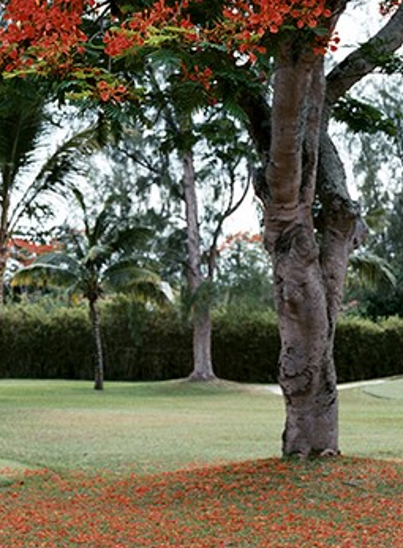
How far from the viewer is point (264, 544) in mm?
8230

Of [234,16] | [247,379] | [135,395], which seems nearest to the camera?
[234,16]

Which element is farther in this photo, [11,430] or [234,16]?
[11,430]

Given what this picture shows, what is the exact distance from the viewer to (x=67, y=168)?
24.9 metres

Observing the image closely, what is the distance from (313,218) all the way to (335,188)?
79 cm

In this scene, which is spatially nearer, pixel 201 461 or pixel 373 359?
pixel 201 461

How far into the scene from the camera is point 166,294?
3227 cm

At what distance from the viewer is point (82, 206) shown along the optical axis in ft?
98.7

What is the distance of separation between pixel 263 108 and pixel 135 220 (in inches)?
941

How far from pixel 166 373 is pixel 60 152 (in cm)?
1459

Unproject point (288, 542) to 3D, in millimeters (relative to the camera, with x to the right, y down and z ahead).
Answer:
(535, 1651, 8263)

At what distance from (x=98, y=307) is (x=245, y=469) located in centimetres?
2654

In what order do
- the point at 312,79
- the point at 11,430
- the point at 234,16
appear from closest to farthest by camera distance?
the point at 234,16 < the point at 312,79 < the point at 11,430

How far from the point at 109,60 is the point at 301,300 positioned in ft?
9.68

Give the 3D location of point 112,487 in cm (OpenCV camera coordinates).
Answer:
(-76, 182, 1142)

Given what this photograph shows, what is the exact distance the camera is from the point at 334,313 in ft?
36.6

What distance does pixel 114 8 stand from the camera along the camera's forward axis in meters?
9.19

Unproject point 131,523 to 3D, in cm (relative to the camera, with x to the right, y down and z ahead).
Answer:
(-48, 171, 920)

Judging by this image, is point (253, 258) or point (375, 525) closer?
point (375, 525)

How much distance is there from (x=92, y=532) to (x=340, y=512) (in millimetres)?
1772

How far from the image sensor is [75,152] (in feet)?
81.2

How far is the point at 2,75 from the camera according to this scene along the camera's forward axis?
8.63m

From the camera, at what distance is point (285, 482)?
1035cm
